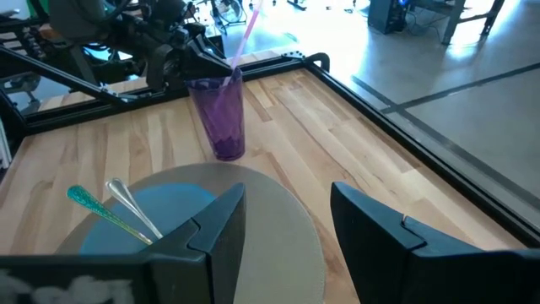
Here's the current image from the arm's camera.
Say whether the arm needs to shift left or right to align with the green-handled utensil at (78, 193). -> left
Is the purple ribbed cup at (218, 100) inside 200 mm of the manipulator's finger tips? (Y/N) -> N
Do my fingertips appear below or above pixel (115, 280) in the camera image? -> above
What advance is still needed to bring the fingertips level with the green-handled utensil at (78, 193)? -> 21 cm
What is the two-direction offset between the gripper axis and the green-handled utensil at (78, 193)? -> 25 cm left and 12 cm down
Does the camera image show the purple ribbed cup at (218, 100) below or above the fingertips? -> above
